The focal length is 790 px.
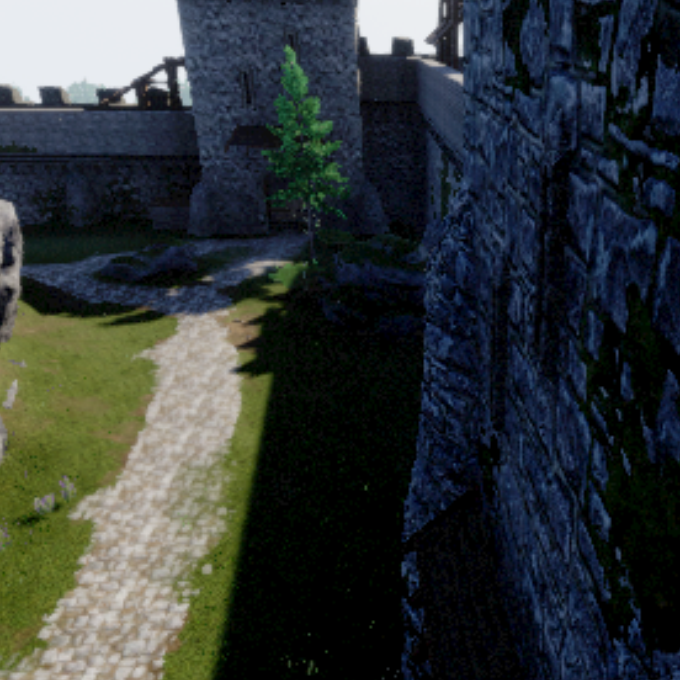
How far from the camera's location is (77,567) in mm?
20660

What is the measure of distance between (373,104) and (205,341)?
25410mm

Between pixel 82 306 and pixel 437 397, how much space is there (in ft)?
101

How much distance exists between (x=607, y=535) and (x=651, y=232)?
7.20ft

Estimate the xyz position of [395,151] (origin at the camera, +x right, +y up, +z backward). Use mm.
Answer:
(4302, 12406, -56053)

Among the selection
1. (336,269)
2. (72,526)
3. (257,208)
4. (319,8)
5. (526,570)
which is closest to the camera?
(526,570)

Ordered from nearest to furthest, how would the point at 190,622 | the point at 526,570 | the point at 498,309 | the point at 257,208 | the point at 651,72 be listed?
1. the point at 651,72
2. the point at 526,570
3. the point at 498,309
4. the point at 190,622
5. the point at 257,208

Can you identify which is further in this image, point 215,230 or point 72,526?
point 215,230

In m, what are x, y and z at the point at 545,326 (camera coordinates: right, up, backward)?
(1.78, 0.11, -6.62)

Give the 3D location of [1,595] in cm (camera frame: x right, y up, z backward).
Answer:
(-768, -610, -1984)

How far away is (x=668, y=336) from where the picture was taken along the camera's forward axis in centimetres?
406

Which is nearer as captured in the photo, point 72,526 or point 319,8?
point 72,526

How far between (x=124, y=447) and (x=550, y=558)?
2145 centimetres

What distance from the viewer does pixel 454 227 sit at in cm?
1207

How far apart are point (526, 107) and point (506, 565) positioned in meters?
5.43

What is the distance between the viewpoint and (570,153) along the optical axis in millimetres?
6044

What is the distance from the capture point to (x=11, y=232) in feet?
107

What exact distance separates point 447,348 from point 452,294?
2.69ft

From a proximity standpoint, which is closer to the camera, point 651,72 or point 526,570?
point 651,72

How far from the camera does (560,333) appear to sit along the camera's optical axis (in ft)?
21.3

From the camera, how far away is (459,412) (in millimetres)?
12085

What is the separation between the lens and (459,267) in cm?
1180

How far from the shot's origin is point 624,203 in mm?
4791
